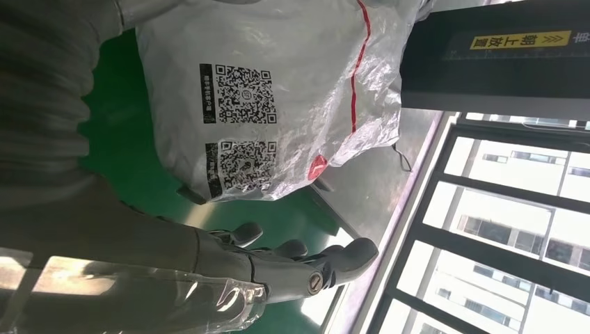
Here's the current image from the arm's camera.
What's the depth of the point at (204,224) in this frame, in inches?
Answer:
Roughly 14.5 inches from the viewpoint.
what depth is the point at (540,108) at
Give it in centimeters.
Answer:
32.8 centimeters from the camera.
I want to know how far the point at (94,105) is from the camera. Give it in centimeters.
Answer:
Close to 25.5 centimeters.
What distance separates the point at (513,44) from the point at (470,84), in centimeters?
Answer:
About 7.0 centimeters apart.
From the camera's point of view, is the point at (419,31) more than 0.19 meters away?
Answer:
yep
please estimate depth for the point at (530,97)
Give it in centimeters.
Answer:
Depth: 32.1 centimeters.
